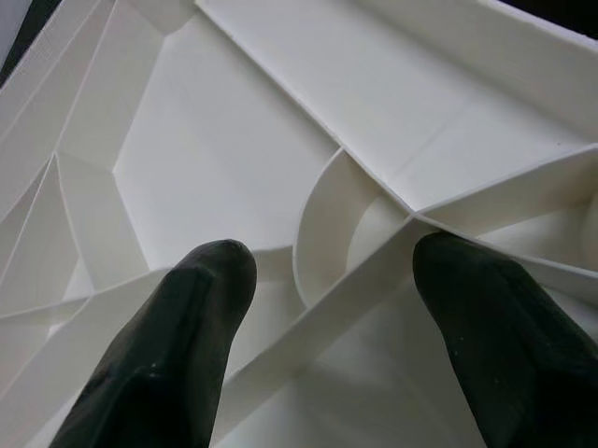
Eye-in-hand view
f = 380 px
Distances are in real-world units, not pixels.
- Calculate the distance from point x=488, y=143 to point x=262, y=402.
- About 111 millimeters, straight-line.
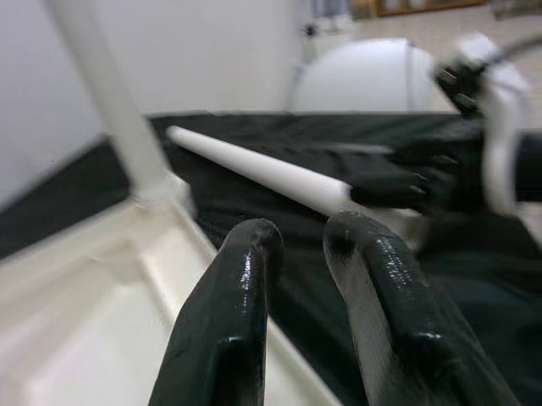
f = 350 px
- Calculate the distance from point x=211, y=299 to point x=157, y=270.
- About 247 millimeters, straight-line.
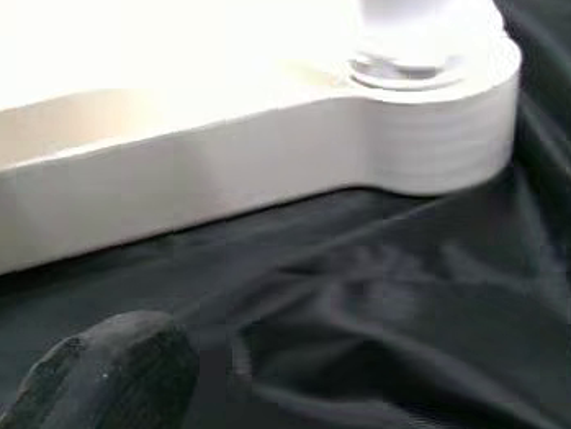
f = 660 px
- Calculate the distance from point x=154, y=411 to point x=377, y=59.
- About 139 millimeters, straight-line.
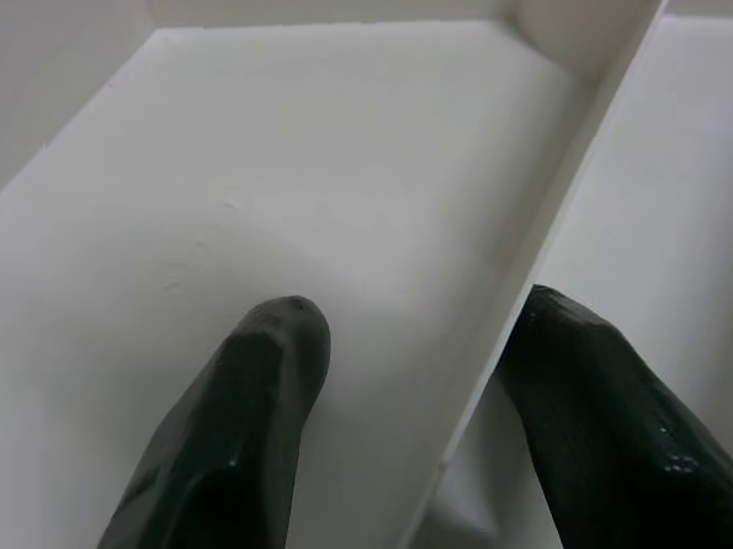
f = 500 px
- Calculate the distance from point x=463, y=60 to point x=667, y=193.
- About 74 millimeters, straight-line.
